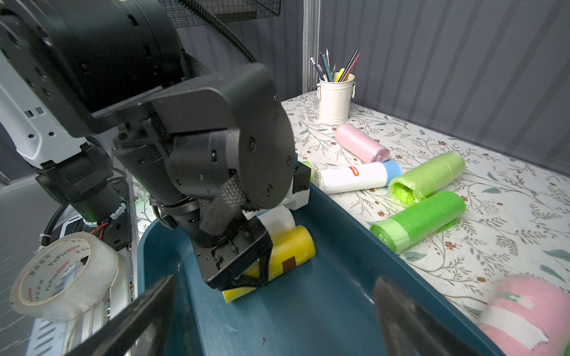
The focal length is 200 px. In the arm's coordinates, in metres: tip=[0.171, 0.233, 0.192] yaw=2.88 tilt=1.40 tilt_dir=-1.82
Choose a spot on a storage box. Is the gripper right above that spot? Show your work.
Storage box: at (324, 292)
Spot straight below the gripper: below the image
Error right in the image ≈ 0.048 m
Error up in the image ≈ 0.076 m
Image right, in the arm's axes = (cos(yaw), sin(yaw)) = (cos(2.88), sin(2.88)) = (-0.966, 0.259)
Image up, in the arm's axes = (-sin(yaw), cos(yaw)) = (-0.259, -0.966)
Move = error right · image right + error up · image up = 0.048 · (-0.966, 0.259) + 0.076 · (-0.259, -0.966) = (-0.066, -0.061) m
Target = tip + move = (0.171, 0.233) + (-0.066, -0.061) = (0.105, 0.172) m
Length of the move = √((-0.066)² + (-0.061)²) = 0.090 m
Lined up (within 0.02 m)? 0.090 ≥ 0.02, so no
